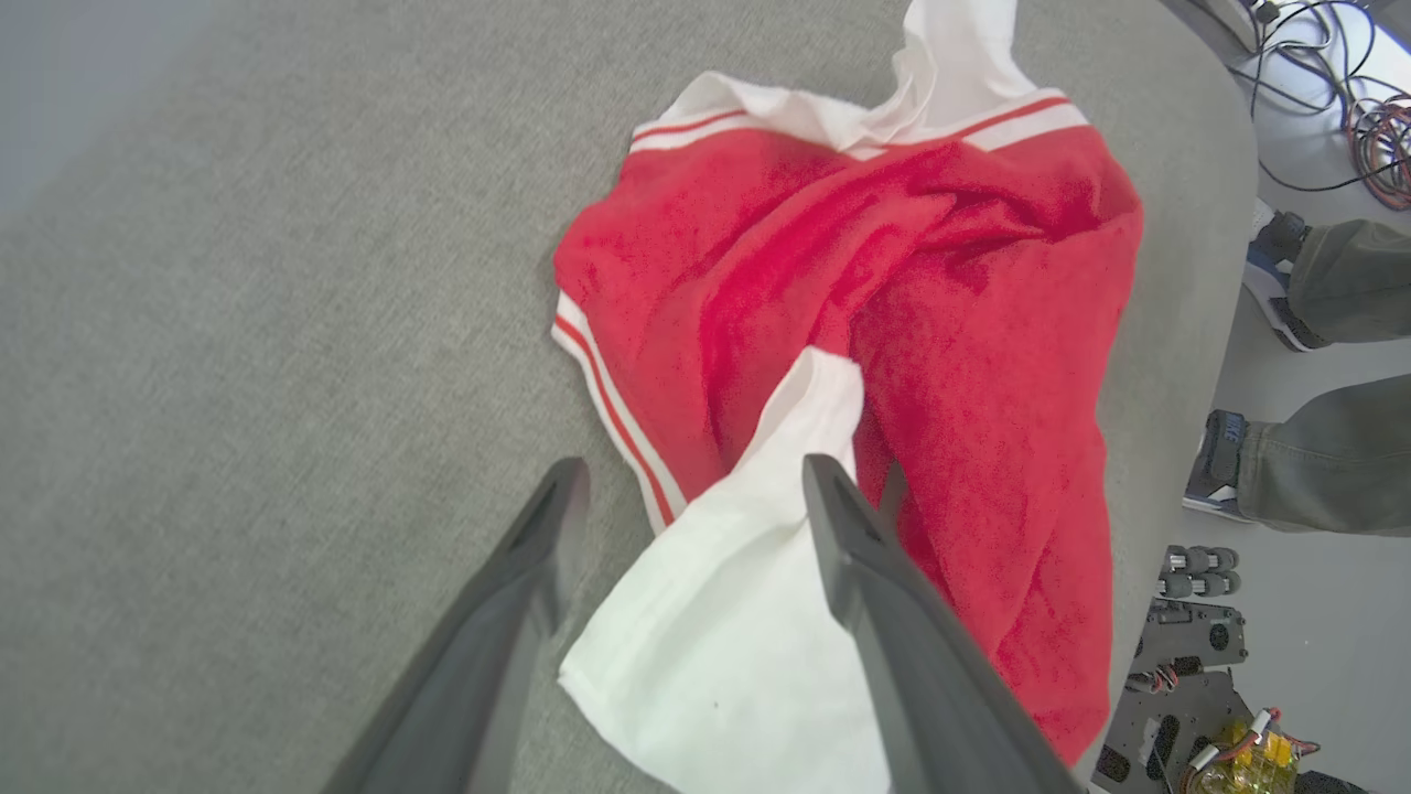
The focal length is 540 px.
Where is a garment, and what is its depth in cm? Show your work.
Pixel: (898, 235)
Edges: (568, 349), (1099, 385)
Apparent span = √((1099 - 568)² + (385 - 349)²) = 532 px
Physical span ≈ 16.7 cm
Distance from the camera = focal length · physical span / apparent span = 540 · 16.7 / 532 = 17.0 cm
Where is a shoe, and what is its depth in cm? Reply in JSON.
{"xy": [1213, 481], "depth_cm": 61.6}
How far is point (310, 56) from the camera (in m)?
0.203
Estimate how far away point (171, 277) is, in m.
0.174
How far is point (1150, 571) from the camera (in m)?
0.244
